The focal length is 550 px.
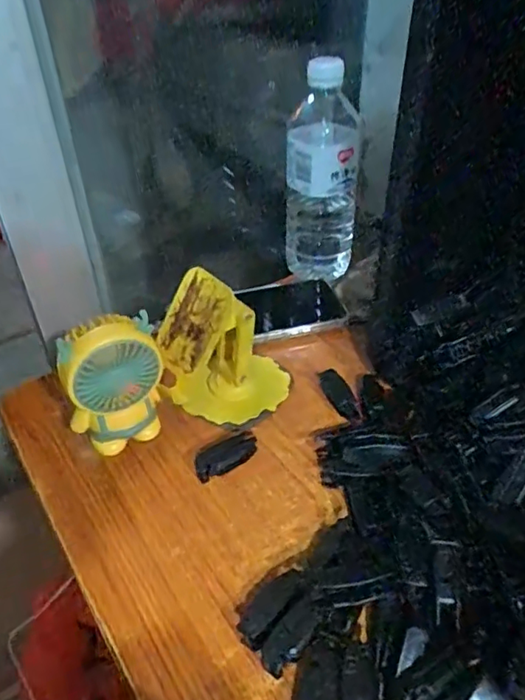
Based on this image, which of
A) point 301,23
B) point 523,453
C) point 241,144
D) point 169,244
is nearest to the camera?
point 523,453

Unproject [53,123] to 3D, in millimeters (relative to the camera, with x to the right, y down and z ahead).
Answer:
(-201, -218, 526)

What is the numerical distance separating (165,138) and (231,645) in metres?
0.465

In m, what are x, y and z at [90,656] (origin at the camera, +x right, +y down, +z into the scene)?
(-0.241, 0.430, 0.767)

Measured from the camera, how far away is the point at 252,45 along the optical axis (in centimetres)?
43.7

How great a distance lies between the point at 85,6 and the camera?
0.311 metres

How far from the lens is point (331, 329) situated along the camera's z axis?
0.517 m

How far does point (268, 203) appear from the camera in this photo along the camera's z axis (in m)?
0.709

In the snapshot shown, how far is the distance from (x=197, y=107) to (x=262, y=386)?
0.272 metres

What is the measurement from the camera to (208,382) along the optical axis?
17.81 inches

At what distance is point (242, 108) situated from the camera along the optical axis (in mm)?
533

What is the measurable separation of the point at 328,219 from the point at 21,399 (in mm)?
342

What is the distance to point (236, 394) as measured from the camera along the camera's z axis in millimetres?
450

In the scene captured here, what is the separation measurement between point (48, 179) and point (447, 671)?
638 millimetres

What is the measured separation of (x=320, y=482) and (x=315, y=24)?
1.191 feet

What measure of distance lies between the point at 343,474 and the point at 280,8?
34.2 cm

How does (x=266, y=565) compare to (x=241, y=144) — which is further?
(x=241, y=144)

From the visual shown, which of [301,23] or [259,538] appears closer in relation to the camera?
[259,538]

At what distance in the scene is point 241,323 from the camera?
41.6 centimetres

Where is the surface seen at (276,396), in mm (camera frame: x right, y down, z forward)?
(12, 38, 446)

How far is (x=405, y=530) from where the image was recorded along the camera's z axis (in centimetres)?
33.0

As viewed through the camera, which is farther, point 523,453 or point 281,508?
point 281,508

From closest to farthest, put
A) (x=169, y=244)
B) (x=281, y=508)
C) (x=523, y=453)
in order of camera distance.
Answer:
(x=523, y=453) < (x=281, y=508) < (x=169, y=244)
